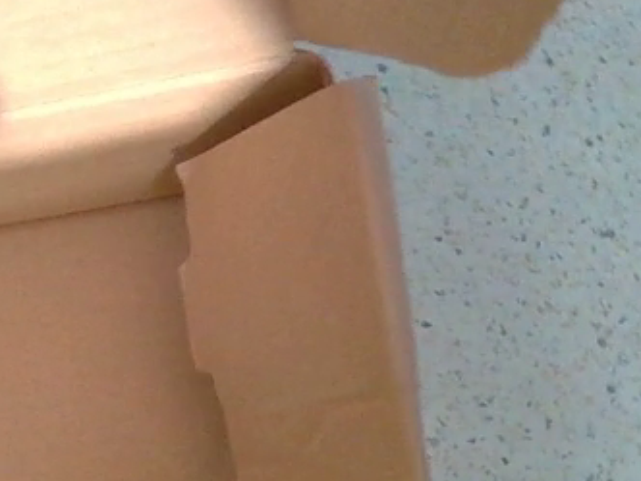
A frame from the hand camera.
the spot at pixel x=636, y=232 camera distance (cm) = 30.7
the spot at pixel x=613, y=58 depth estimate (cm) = 33.4
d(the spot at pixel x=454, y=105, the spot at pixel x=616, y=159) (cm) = 7.6
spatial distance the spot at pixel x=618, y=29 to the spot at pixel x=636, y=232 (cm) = 9.3
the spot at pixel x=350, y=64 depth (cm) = 27.9
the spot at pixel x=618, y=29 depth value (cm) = 34.1
